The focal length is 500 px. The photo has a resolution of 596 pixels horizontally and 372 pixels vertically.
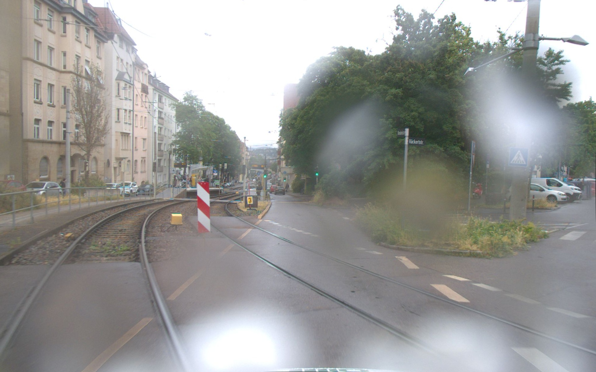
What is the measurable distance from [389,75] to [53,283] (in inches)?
1019

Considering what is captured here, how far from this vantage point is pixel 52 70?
1870 inches

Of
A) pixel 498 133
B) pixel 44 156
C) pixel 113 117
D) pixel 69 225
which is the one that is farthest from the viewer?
pixel 113 117

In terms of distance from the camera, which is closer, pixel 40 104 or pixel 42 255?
pixel 42 255

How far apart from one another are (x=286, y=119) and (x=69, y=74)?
73.1 feet

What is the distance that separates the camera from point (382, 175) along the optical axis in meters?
38.2

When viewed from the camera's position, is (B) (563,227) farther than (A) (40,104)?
No

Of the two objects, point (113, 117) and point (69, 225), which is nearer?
point (69, 225)

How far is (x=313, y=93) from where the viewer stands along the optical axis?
2041 inches

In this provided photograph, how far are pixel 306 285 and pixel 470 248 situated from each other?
5630 millimetres

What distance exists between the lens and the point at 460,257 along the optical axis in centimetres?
1045

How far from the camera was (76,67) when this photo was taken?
1973 inches

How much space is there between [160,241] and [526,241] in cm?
984

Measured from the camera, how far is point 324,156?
187 feet

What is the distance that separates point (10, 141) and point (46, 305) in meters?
40.3

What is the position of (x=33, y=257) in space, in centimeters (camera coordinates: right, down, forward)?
(-461, 121, 858)

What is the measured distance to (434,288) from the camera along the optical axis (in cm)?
730

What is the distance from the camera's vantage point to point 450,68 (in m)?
28.7

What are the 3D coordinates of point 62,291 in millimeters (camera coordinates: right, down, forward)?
(-3043, 1312, 6354)

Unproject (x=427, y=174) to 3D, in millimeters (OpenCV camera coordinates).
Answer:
(8236, -508, 33024)

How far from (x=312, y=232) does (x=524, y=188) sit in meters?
27.8

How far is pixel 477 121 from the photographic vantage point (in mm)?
37013

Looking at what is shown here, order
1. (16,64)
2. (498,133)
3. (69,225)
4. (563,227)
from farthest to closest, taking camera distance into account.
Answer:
1. (16,64)
2. (498,133)
3. (563,227)
4. (69,225)
